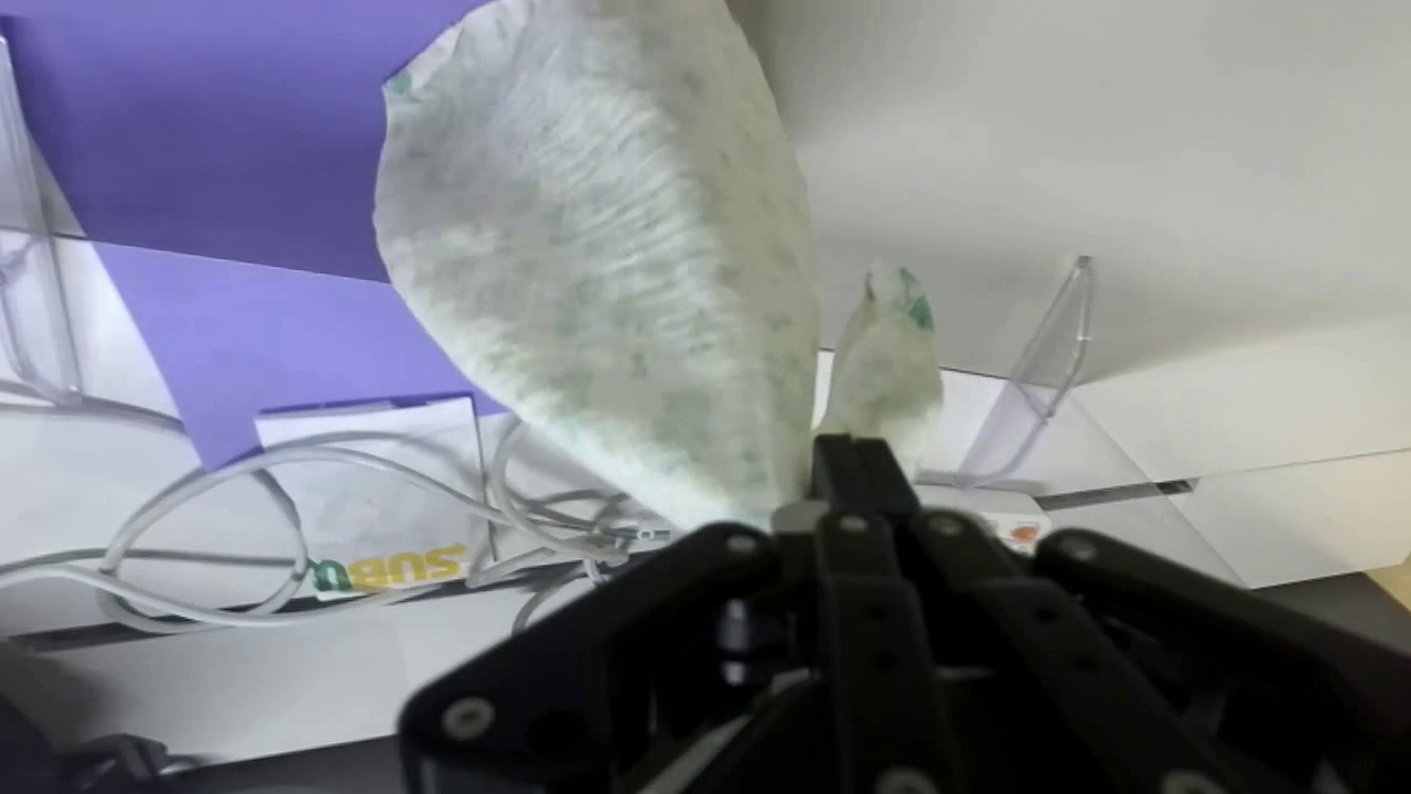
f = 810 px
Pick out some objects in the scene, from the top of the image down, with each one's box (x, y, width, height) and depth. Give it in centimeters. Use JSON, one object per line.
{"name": "purple paper", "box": [0, 0, 485, 281], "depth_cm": 40.0}
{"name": "clear plastic holder", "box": [0, 37, 82, 367], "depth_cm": 43.0}
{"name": "purple paper", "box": [96, 244, 409, 225], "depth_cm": 45.8}
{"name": "clear plastic holder", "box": [955, 256, 140, 233], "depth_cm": 58.4}
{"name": "white cable", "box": [0, 397, 626, 237], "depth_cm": 54.4}

